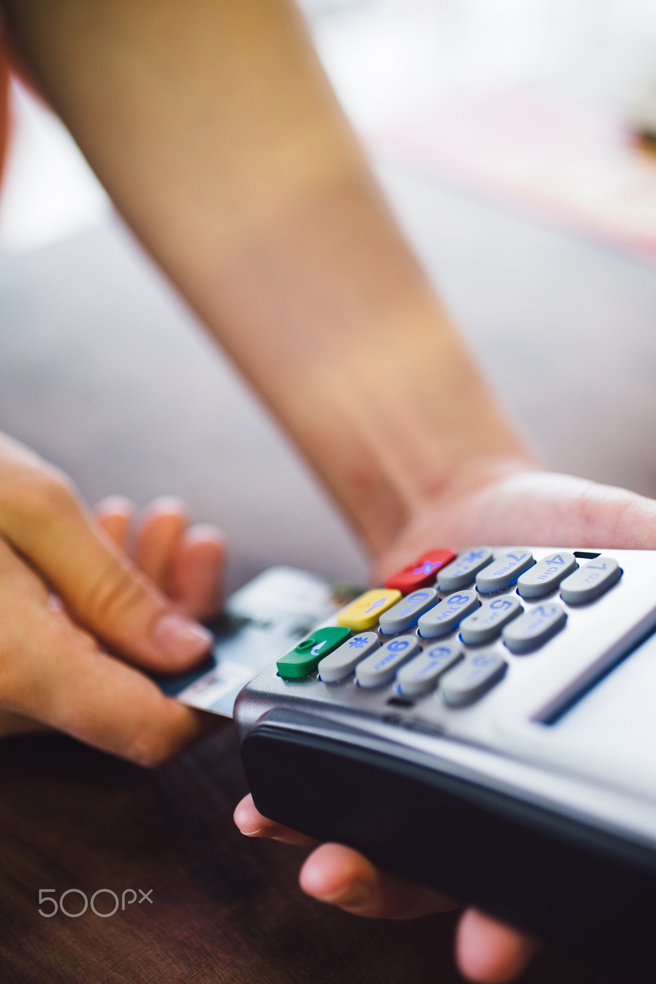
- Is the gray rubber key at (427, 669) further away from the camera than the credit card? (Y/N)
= N
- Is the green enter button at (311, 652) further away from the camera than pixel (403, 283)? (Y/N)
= N
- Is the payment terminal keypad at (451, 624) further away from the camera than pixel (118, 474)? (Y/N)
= N
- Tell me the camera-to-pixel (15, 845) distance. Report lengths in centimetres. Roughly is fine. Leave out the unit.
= 24
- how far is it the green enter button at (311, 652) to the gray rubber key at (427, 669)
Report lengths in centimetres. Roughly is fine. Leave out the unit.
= 3
